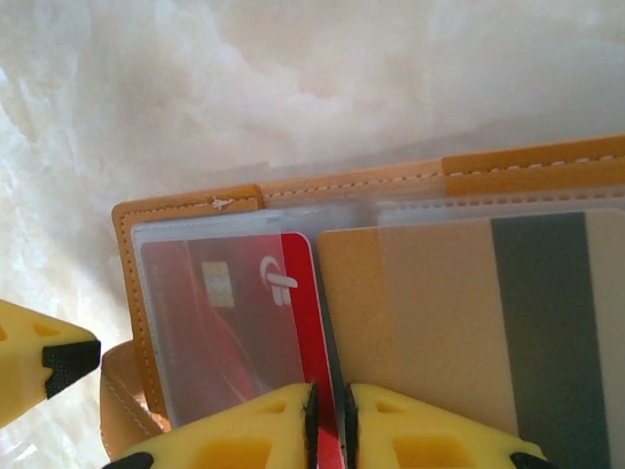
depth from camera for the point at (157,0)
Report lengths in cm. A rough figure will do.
11 centimeters
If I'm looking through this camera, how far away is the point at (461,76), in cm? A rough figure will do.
8 centimeters
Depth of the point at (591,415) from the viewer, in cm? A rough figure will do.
6 centimeters
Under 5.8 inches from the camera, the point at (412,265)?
yes
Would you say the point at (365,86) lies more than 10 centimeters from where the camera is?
no
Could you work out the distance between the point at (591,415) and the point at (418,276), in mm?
32 millimeters
